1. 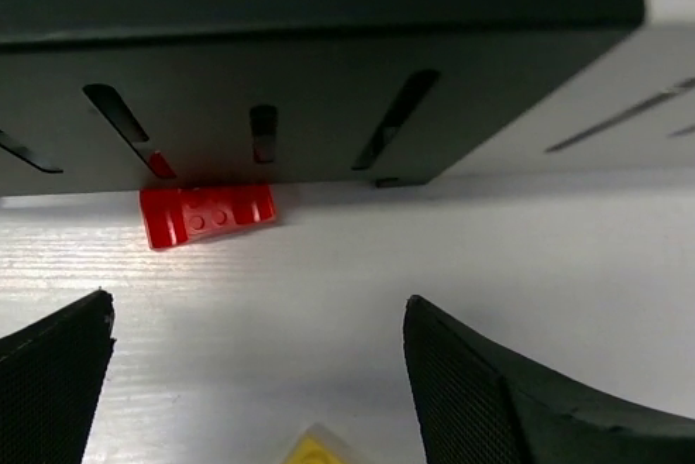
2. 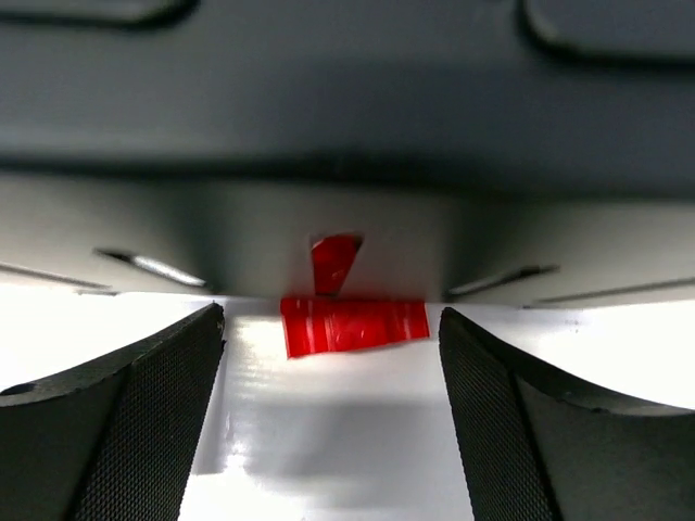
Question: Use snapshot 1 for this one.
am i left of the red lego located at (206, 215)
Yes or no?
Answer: no

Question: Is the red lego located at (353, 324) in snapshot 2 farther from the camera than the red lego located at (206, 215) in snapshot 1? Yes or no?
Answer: no

